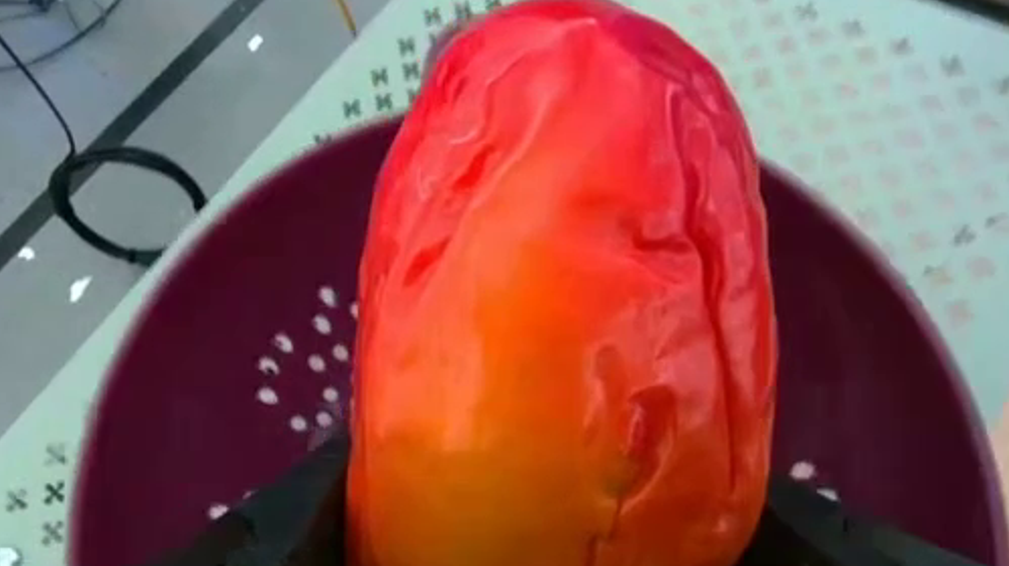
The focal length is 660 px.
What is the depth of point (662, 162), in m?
0.073
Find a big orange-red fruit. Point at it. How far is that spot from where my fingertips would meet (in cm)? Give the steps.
Where the fingertips would meet: pixel (518, 450), depth ~ 11.0 cm
Big orange-red fruit: pixel (565, 310), depth ~ 6.8 cm
Ahead = object depth - fingertip depth = 6.8 - 11.0 = -4.2 cm
Right of the fingertips ~ 0.1 cm
Down from the fingertips ~ -2.2 cm
Distance = sqrt(ahead**2 + right**2 + down**2) = sqrt((-4.2)**2 + 0.1**2 + (-2.2)**2) = 4.7 cm
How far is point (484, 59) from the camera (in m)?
0.080
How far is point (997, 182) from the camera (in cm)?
18.4
